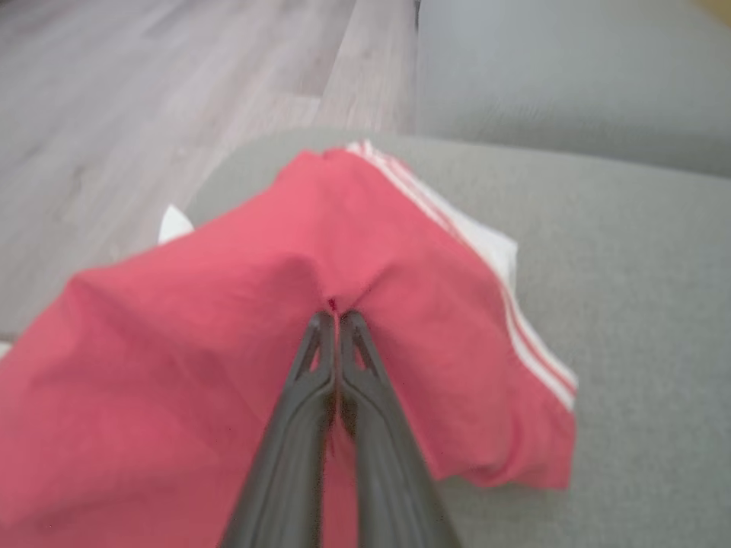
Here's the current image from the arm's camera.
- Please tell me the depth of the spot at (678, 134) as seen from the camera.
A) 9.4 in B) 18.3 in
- B
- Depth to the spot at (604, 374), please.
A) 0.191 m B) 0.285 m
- A
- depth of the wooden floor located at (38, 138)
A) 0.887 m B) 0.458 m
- A
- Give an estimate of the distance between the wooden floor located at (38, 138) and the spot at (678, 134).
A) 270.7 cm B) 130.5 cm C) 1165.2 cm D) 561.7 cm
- B
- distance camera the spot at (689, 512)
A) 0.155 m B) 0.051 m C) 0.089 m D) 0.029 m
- A
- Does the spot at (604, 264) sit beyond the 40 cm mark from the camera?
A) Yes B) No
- B
